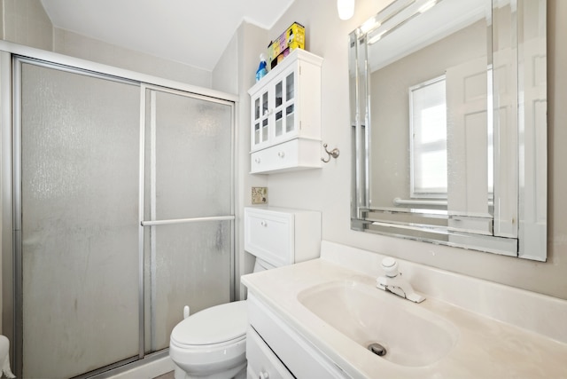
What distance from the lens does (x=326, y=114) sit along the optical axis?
126 cm

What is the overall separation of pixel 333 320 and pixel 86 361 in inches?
60.5

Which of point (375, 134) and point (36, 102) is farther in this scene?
point (36, 102)

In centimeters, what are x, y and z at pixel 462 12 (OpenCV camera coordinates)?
(57, -56, 75)

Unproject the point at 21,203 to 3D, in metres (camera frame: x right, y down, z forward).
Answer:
(-1.34, 0.07, 1.21)

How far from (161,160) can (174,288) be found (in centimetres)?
87

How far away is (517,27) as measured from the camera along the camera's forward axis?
24.8 inches

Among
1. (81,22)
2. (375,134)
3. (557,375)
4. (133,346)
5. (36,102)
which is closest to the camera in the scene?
(557,375)

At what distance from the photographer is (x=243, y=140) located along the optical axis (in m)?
1.79

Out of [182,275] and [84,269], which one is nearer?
[84,269]

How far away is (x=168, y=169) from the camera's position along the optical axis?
1.59 m

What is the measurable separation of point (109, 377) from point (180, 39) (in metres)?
2.45

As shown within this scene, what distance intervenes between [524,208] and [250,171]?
1456 millimetres

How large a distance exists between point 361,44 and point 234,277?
1.69 meters

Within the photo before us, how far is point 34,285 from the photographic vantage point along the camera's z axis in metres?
1.26

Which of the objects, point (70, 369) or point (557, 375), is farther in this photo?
point (70, 369)

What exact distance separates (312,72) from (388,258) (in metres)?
0.99

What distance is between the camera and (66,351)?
4.38 feet

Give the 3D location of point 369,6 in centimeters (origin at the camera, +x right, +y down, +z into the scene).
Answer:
(38, -80, 104)

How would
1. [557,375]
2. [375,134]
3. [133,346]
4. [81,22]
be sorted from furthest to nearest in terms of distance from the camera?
[81,22]
[133,346]
[375,134]
[557,375]

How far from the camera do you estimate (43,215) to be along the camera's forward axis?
50.2 inches

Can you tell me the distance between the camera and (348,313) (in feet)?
2.84

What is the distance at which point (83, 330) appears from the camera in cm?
138
